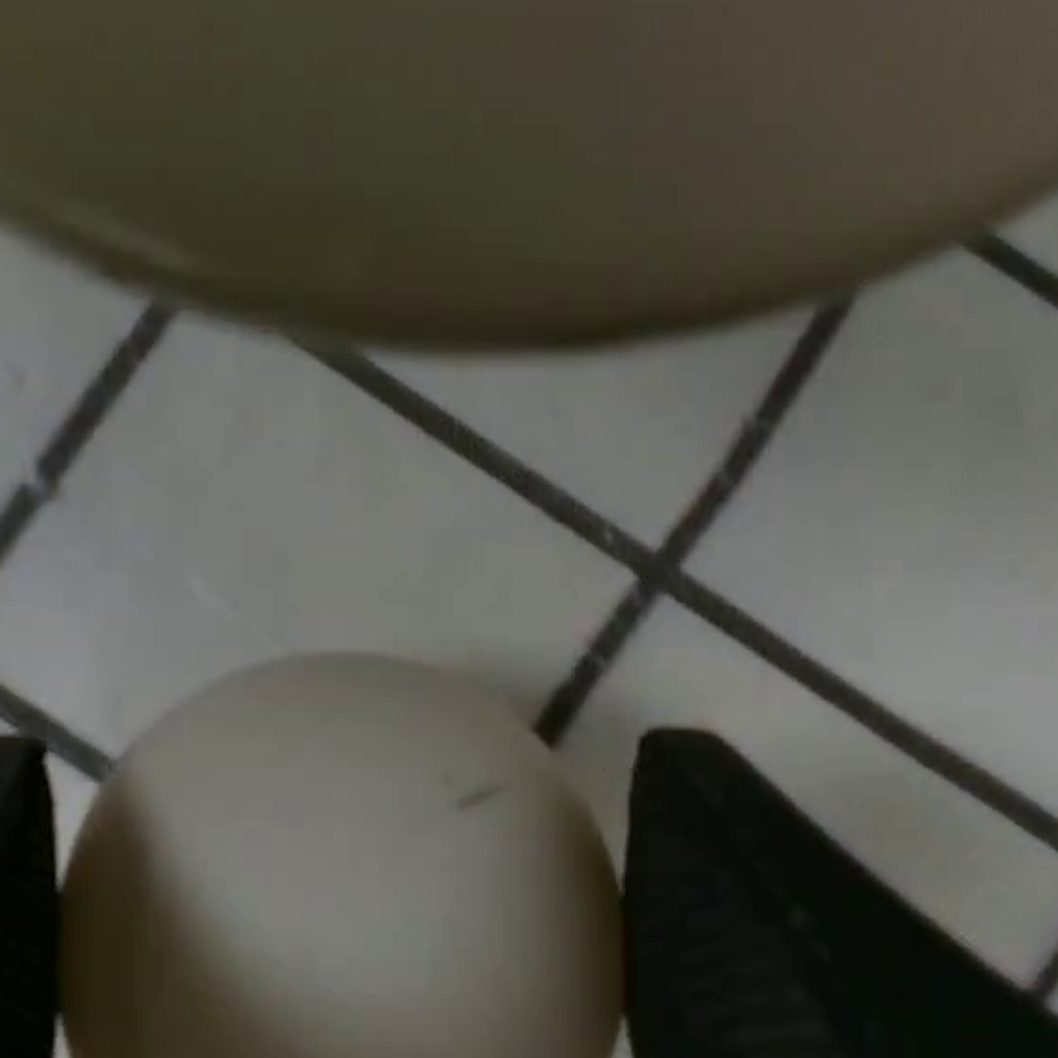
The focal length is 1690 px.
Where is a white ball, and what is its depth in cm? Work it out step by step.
Position in the image: (339, 905)
Opposite edges: (72, 861), (609, 861)
Span in the image = 609 - 72 = 537 px
Physical span: about 3.4 cm
Depth = focal length * physical span / span in the image = 1690 * 3.4 / 537 = 10.7 cm
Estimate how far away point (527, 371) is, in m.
0.14
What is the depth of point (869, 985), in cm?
8.2
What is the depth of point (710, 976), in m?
0.09
